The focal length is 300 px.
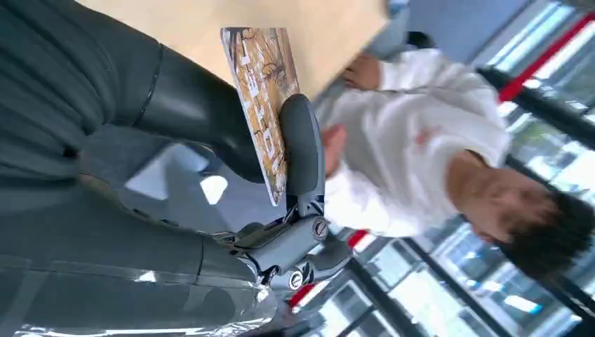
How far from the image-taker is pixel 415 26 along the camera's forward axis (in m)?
2.23

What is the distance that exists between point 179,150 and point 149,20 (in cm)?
116.8

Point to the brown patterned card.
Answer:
[263, 92]

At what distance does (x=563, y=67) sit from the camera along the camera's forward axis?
307.8 centimetres

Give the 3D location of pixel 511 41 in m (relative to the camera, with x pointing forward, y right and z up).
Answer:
(3.368, 2.386, 1.448)

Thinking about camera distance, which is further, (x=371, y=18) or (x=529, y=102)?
(x=529, y=102)

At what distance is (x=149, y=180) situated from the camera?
4.768ft

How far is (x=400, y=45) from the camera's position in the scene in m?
0.93

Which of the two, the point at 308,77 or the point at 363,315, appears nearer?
the point at 308,77

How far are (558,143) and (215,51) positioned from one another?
362.2 centimetres

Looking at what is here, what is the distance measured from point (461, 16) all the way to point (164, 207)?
8.896 feet

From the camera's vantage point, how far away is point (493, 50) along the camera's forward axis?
3.25 meters

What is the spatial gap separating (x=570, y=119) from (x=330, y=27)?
345.4cm

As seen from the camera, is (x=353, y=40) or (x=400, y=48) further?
(x=400, y=48)

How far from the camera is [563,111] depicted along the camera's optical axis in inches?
113.37

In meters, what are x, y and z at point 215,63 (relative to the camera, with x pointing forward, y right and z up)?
(0.426, -0.117, 0.151)

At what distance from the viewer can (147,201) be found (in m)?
1.61

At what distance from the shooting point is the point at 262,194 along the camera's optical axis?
238.5 centimetres
